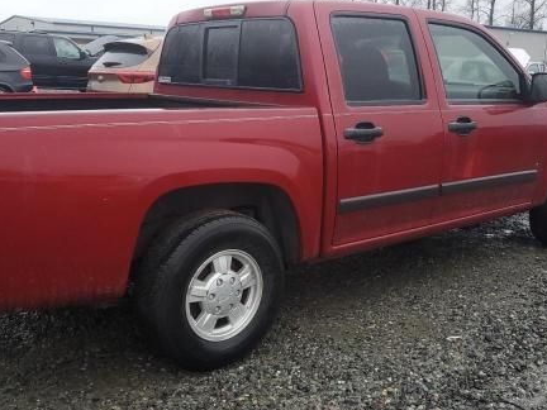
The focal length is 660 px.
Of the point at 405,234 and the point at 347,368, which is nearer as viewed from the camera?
the point at 347,368

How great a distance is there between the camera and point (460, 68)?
14.5 feet

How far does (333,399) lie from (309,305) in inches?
45.2

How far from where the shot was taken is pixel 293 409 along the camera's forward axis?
2.89 meters

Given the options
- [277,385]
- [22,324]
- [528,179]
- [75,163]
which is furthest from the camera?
[528,179]

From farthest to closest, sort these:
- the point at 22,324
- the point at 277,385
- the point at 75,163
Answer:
the point at 22,324, the point at 277,385, the point at 75,163

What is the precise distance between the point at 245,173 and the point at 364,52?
46.9 inches

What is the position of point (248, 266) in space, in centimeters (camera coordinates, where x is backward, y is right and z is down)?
(-323, -12, 30)

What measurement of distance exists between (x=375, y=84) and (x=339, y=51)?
0.30m

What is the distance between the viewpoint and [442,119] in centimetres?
408

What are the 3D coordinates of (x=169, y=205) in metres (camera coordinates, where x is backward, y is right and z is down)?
(-3.05, -0.49, 0.00)

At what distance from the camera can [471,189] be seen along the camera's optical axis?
442cm

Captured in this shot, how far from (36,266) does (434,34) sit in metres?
2.91

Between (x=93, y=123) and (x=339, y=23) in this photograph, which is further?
(x=339, y=23)

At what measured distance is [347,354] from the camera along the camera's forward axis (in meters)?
3.42

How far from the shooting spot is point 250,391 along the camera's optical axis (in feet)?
9.97

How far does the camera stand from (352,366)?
130 inches

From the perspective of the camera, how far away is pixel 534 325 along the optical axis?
3.88 meters

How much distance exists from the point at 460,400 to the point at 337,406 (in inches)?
22.5

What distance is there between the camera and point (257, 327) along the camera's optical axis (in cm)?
329

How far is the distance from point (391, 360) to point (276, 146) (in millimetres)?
1240

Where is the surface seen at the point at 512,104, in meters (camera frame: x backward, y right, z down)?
(-4.66, 1.65, -0.70)

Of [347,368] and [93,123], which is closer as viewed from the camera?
[93,123]
